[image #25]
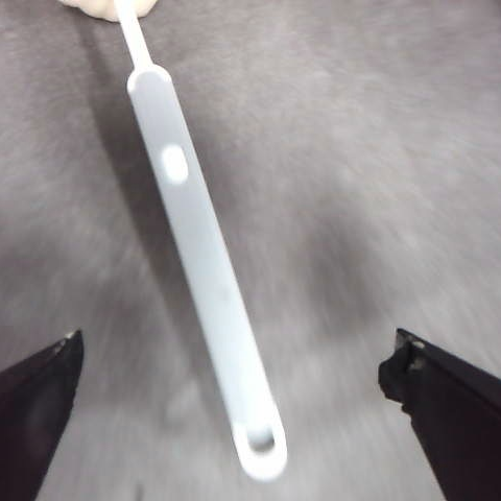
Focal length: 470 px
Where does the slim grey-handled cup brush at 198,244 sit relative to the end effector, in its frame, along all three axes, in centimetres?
Left by 1.6 centimeters / up by 0.6 centimeters / forward by 6.8 centimeters.
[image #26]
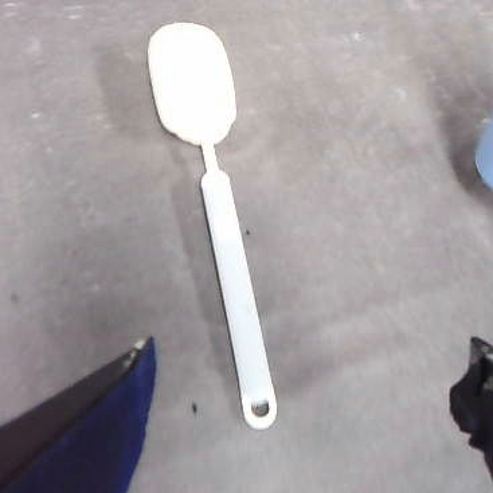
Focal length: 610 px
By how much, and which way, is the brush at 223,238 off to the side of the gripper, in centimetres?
Left by 5.5 centimeters.
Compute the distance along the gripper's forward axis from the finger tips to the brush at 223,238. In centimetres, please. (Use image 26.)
~24.5 centimeters.
